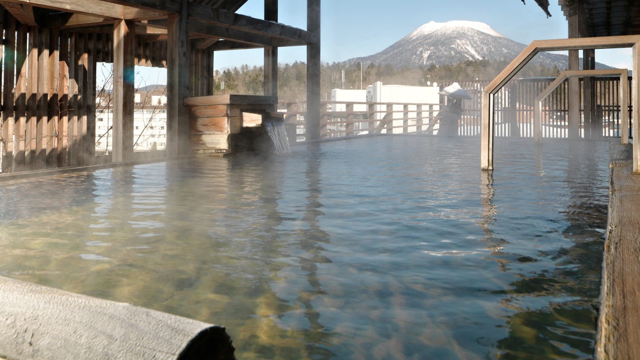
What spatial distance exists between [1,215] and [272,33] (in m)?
6.53

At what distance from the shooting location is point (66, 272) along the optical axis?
106 inches

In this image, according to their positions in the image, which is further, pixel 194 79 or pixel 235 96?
pixel 194 79

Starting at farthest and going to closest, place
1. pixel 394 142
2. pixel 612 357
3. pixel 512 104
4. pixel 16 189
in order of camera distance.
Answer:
pixel 512 104
pixel 394 142
pixel 16 189
pixel 612 357

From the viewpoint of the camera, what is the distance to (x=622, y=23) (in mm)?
12399

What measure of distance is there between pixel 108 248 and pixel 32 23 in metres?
7.48

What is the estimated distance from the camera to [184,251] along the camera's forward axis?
308 cm

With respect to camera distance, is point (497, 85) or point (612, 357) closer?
point (612, 357)

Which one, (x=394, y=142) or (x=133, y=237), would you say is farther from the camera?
(x=394, y=142)

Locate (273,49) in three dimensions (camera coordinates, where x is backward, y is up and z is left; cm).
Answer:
(-1110, 280, 99)

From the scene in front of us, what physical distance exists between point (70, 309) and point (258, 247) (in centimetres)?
185

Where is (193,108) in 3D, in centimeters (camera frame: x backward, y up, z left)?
(-846, 116, 200)

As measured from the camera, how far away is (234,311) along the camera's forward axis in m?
2.18

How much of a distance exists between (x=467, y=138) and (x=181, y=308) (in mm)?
14843

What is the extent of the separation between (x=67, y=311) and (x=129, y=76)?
795 cm

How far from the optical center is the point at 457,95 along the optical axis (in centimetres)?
2002

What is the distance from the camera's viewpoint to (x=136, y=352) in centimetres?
111

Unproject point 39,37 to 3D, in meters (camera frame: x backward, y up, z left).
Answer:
(-9.33, 2.51, 4.89)

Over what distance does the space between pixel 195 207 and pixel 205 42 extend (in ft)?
26.6

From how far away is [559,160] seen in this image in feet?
27.2

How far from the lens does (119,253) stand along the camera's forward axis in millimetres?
3035

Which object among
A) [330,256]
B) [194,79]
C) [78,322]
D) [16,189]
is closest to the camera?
[78,322]

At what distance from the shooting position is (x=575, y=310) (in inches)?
82.1
